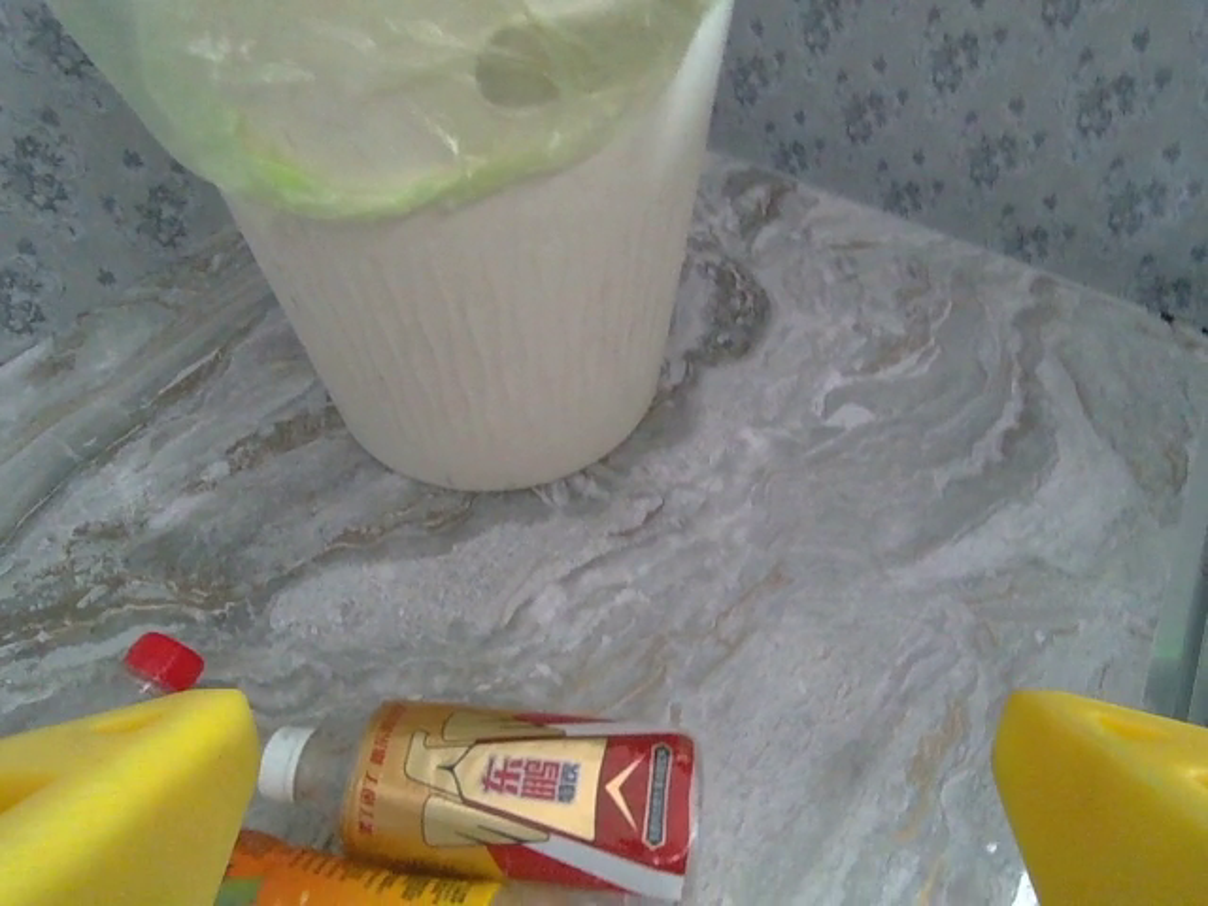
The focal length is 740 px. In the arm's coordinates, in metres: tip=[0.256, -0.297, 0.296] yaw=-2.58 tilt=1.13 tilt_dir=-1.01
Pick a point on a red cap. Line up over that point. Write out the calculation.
Red cap: pixel (163, 661)
Spot straight below the gripper: below the picture
Gap right in the picture: about -0.206 m
Gap up in the picture: about 0.103 m
Picture right, in the arm's axes = (cos(yaw), sin(yaw)) = (cos(-2.58), sin(-2.58)) = (-0.846, -0.533)
Picture up, in the arm's axes = (-sin(yaw), cos(yaw)) = (0.533, -0.846)
Move = gap right * picture right + gap up * picture up = -0.206 * (-0.846, -0.533) + 0.103 * (0.533, -0.846) = (0.229, 0.023) m
Target = tip + move = (0.256, -0.297) + (0.229, 0.023) = (0.485, -0.274) m
Distance to move = sqrt(0.229^2 + 0.023^2) = 0.230 m
Lined up already (within 0.02 m)? 0.230 >= 0.02, so no
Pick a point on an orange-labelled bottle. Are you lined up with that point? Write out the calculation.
Orange-labelled bottle: pixel (342, 878)
Spot straight below the gripper: below the picture
Gap right in the picture: about -0.104 m
Gap up in the picture: about 0.018 m
Picture right, in the arm's axes = (cos(yaw), sin(yaw)) = (cos(-2.58), sin(-2.58)) = (-0.846, -0.533)
Picture up, in the arm's axes = (-sin(yaw), cos(yaw)) = (0.533, -0.846)
Move = gap right * picture right + gap up * picture up = -0.104 * (-0.846, -0.533) + 0.018 * (0.533, -0.846) = (0.098, 0.040) m
Target = tip + move = (0.256, -0.297) + (0.098, 0.040) = (0.354, -0.257) m
Distance to move = sqrt(0.098^2 + 0.040^2) = 0.106 m
Lined up (within 0.02 m)? 0.106 >= 0.02, so no
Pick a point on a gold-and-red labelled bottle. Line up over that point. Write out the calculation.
Gold-and-red labelled bottle: pixel (512, 795)
Spot straight below the gripper: below the picture
Gap right in the picture: about -0.041 m
Gap up in the picture: about 0.046 m
Picture right, in the arm's axes = (cos(yaw), sin(yaw)) = (cos(-2.58), sin(-2.58)) = (-0.846, -0.533)
Picture up, in the arm's axes = (-sin(yaw), cos(yaw)) = (0.533, -0.846)
Move = gap right * picture right + gap up * picture up = -0.041 * (-0.846, -0.533) + 0.046 * (0.533, -0.846) = (0.059, -0.017) m
Target = tip + move = (0.256, -0.297) + (0.059, -0.017) = (0.315, -0.314) m
Distance to move = sqrt(0.059^2 + (-0.017)^2) = 0.061 m
Lined up already (within 0.02 m)? 0.061 >= 0.02, so no
